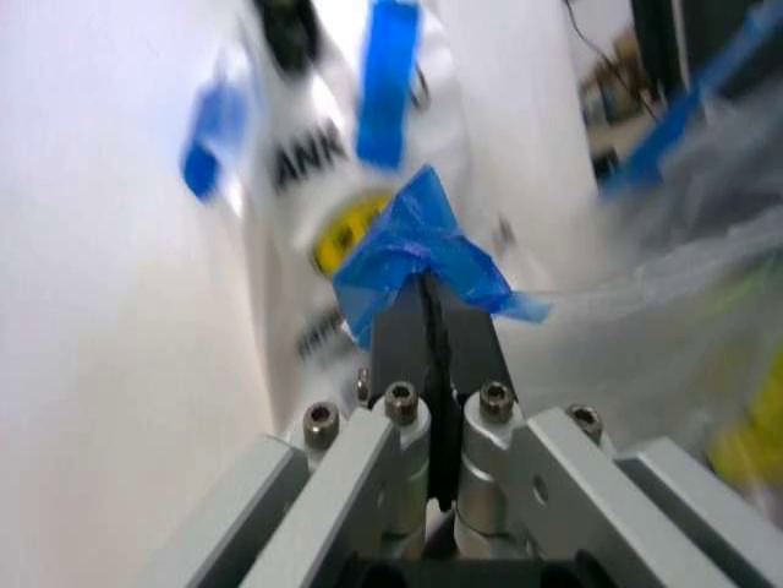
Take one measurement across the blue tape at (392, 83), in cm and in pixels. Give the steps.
Physical size ≈ 4.8 cm
Edge pixels: (363, 80), (409, 86)
Size in pixels = √((409 − 363)² + (86 − 80)²) = 46 px
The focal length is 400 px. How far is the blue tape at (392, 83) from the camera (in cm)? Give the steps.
Distance = focal length × physical size ÷ size in pixels = 400 × 4.8 ÷ 46 = 41.7 cm
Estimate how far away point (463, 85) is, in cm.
54.8
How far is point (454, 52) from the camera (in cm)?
54.1
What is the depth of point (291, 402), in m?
0.397
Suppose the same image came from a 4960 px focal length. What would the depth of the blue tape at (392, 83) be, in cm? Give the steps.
Distance = focal length × physical size ÷ size in pixels = 4960 × 4.8 ÷ 46 = 517.6 cm
